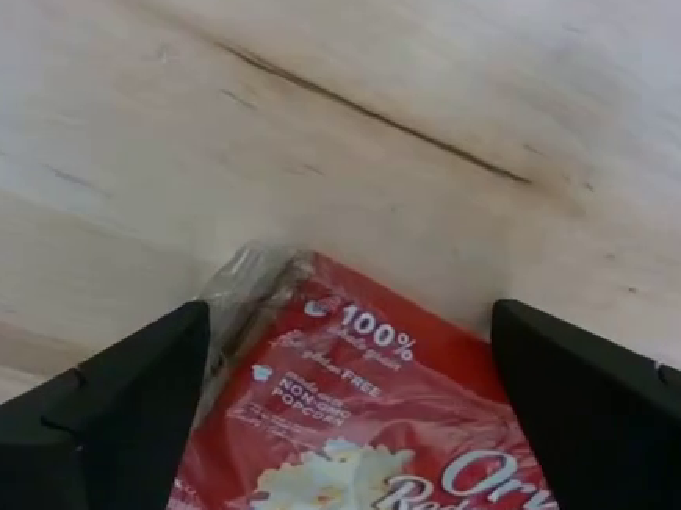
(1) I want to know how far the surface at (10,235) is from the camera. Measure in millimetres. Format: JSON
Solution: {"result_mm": 100}
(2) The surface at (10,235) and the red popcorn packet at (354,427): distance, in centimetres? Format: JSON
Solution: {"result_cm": 8.4}
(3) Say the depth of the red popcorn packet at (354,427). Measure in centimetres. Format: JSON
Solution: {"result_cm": 11.6}
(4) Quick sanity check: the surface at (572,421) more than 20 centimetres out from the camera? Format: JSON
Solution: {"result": false}
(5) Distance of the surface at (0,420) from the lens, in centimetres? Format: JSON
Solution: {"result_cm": 5.9}
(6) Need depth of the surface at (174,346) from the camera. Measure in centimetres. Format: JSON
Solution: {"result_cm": 8.5}
